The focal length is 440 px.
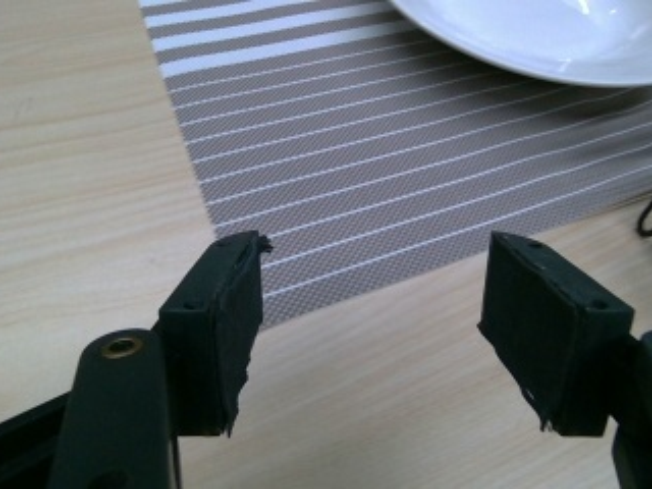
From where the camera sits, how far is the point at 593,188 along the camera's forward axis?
0.209m

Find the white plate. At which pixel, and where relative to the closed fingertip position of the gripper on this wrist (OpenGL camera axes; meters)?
(567, 39), offset (0.132, 0.130, -0.146)

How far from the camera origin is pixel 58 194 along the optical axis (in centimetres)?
19.5

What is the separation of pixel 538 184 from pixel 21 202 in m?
0.234

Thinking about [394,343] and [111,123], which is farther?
[111,123]

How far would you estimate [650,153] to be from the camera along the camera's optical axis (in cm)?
22.3

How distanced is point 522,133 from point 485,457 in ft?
0.524

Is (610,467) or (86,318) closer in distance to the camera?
(610,467)

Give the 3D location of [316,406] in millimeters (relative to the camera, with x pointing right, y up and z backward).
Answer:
(-3, -56, -154)

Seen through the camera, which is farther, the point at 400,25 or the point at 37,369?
the point at 400,25

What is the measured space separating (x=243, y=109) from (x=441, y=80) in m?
0.110

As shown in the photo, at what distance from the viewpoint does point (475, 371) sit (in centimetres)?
16.2

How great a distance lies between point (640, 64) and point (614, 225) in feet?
0.291

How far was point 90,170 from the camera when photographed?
20.3cm

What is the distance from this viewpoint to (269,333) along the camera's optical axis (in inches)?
6.57

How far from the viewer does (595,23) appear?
0.884ft

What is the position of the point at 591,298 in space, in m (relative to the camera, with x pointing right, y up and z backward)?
(0.044, -0.009, -0.072)

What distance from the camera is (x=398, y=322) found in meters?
0.171
